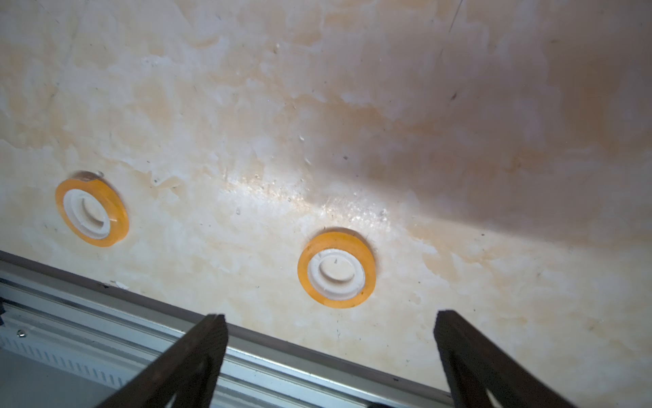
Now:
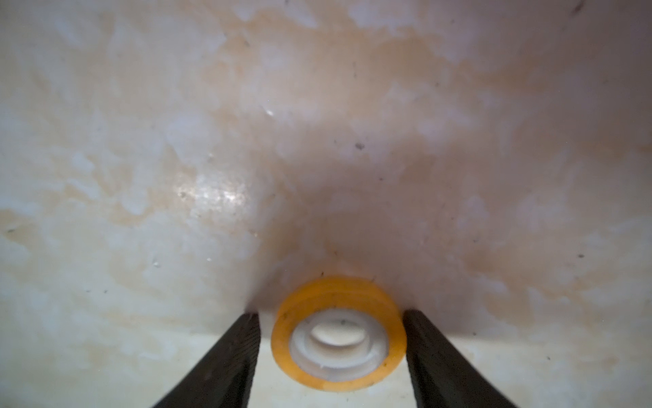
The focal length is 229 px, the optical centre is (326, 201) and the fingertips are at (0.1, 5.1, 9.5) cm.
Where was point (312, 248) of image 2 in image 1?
[319, 211]
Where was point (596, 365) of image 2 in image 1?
[512, 322]
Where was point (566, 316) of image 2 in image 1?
[481, 277]
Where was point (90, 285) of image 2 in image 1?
[203, 221]
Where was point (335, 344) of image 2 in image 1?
[332, 277]
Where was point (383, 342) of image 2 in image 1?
[362, 277]
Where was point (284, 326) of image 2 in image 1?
[306, 255]
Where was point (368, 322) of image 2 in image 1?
[354, 263]
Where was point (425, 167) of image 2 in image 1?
[380, 171]
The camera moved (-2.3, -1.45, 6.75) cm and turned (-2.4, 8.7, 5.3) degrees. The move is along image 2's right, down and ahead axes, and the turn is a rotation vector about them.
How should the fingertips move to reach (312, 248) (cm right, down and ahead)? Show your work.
In image 1: (319, 211)
Lens distortion: small
Corrected for the turn = (319, 211) rotated by (2.4, -8.7, -5.3) degrees = (284, 204)
Parallax in y = 204 − 248 = -44 px
Pixels from centre = 204 − 201 = 3 px
Depth = (focal length × move down − pixels from centre × move ahead) / parallax = (229 × (-1.45) − 3 × 6.75) / (-44) = (-332.05 − 20.25) / (-44) = -352.3 / (-44) = 8.0 cm
Right of the camera = (x − centre x) × depth / focal length = (312 − 326) × 8.0 / 229 = -0.5 cm
Down from the camera = (y − centre y) × depth / focal length = (248 − 201) × 8.0 / 229 = 1.6 cm
From the fingertips = (right, down, depth) − fingertips = (-0.5, 1.6, 8.0) − (0.1, 5.1, 9.5) = (-0.6, -3.5, -1.5) cm
Between the fingers? no
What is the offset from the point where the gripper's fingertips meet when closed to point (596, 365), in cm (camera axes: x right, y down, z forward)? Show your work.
In image 1: (512, 322)
Lens distortion: small
Corrected for the turn = (512, 322) rotated by (2.4, -8.7, -5.3) degrees = (466, 285)
Parallax in x = 466 − 596 = -130 px
Pixels from centre = 466 − 326 = 140 px
Depth = (focal length × move right − pixels from centre × move ahead) / parallax = (229 × (-2.3) − 140 × 6.75) / (-130) = (-526.7 − 945) / (-130) = -1471.7 / (-130) = 11.3 cm
Right of the camera ≈ 13.4 cm
Down from the camera ≈ 7.6 cm
From the fingertips = (right, down, depth) − fingertips = (13.4, 7.6, 11.3) − (0.1, 5.1, 9.5) = (13.3, 2.5, 1.8) cm
Between the fingers? no
